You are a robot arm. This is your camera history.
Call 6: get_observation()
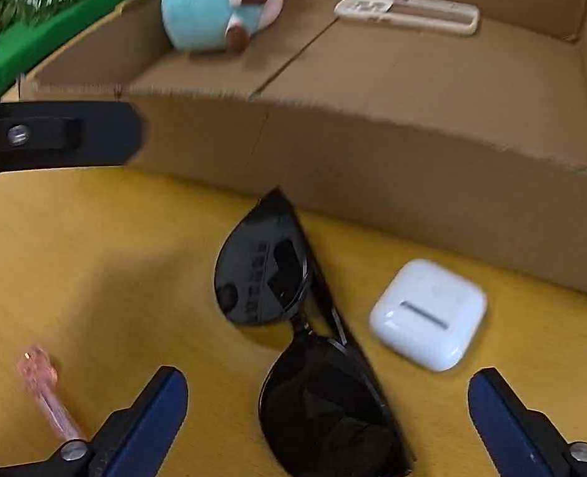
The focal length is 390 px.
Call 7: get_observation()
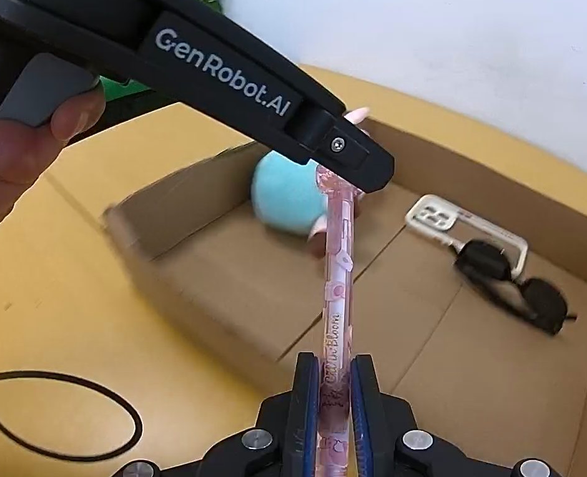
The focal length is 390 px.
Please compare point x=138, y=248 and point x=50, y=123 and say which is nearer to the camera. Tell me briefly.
Point x=50, y=123 is in front.

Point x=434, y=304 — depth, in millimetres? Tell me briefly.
340 millimeters from the camera.

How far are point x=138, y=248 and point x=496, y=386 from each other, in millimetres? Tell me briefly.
approx 307 millimeters

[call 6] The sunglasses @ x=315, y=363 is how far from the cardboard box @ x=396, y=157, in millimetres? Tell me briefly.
I'd say 83 millimeters.

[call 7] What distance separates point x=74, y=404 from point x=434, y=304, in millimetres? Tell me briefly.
329 millimeters or so.

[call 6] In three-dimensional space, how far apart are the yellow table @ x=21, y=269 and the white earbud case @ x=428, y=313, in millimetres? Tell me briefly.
That's roughly 266 millimeters.

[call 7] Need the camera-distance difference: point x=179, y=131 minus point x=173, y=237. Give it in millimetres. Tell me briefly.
Around 250 millimeters, I think.

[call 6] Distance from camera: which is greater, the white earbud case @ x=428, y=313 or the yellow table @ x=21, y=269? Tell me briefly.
That would be the yellow table.

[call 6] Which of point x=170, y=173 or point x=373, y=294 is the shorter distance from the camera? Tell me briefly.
Should be point x=373, y=294.

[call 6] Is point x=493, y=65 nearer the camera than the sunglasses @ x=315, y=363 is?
No.

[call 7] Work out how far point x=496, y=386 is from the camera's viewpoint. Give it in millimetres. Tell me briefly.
That's 271 millimeters.

